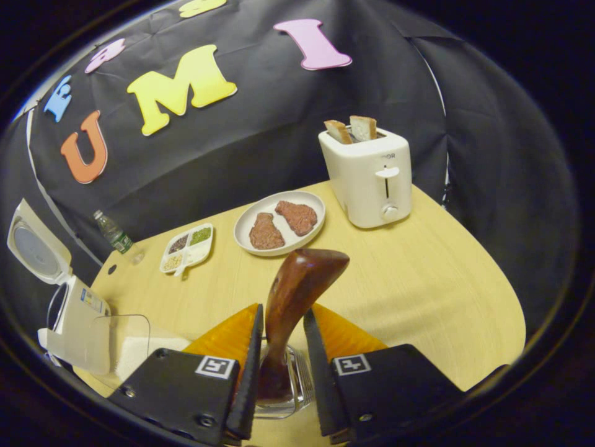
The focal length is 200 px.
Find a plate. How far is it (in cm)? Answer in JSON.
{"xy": [300, 197], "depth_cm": 46.6}
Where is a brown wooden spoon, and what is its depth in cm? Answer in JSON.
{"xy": [312, 267], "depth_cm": 9.2}
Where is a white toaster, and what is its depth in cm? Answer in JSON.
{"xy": [369, 169], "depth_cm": 25.4}
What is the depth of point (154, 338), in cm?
26.8
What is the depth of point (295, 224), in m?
0.402
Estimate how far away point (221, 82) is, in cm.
44.2
